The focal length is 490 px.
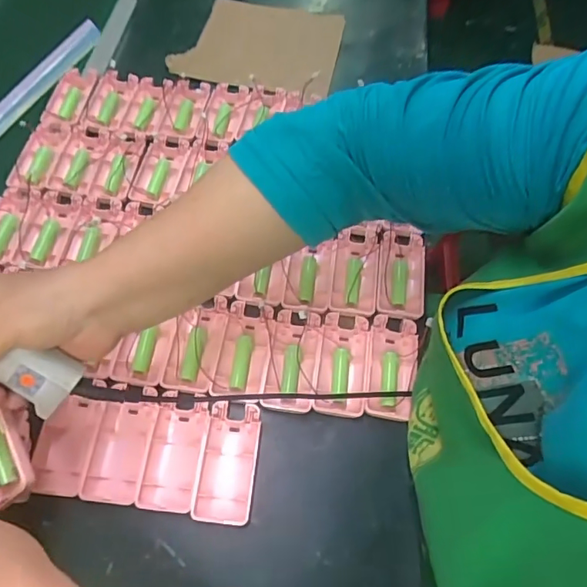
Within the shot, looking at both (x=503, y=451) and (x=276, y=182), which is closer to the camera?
(x=503, y=451)

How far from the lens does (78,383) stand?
343 mm

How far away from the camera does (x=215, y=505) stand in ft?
1.287

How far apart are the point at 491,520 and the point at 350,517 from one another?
6.02 inches

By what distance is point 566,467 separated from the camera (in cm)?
24.1

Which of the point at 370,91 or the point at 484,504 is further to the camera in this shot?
the point at 370,91

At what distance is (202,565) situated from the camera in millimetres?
376

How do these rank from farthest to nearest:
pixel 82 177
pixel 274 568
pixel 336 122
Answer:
1. pixel 82 177
2. pixel 274 568
3. pixel 336 122

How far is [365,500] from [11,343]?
0.288 metres

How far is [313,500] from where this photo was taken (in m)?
0.400

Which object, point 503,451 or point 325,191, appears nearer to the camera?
point 503,451

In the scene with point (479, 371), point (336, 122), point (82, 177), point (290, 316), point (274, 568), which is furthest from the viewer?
point (82, 177)

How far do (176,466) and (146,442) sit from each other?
32 millimetres

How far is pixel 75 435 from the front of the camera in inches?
16.59

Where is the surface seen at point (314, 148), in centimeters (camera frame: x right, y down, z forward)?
(1.4, -9.9, 33.6)

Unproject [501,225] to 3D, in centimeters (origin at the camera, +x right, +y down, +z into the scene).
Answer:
(13.2, -4.3, 31.2)

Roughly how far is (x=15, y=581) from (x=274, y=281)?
11.98 inches

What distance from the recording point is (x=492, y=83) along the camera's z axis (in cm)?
28.9

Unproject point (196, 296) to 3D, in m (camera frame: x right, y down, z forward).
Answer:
(-0.069, 0.002, 0.351)

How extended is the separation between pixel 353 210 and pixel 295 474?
220 mm

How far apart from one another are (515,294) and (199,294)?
207 millimetres

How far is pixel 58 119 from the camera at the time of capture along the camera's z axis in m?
0.590

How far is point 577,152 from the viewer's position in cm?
24.4
